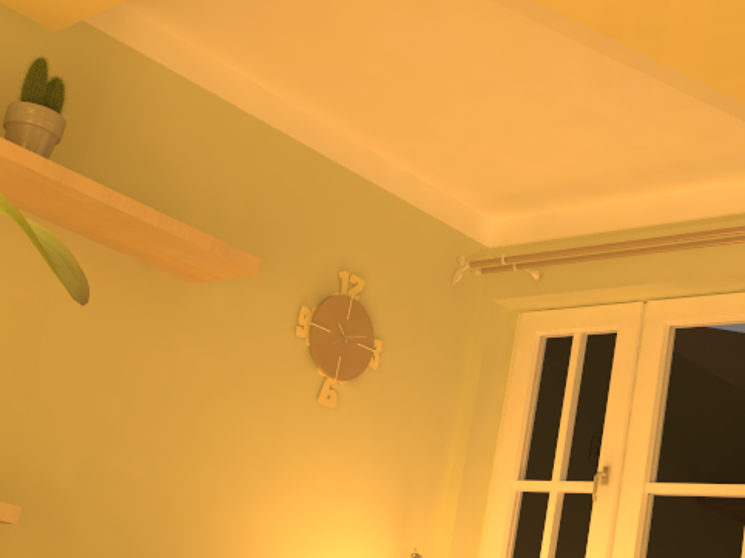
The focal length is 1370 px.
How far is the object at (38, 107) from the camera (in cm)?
336.4
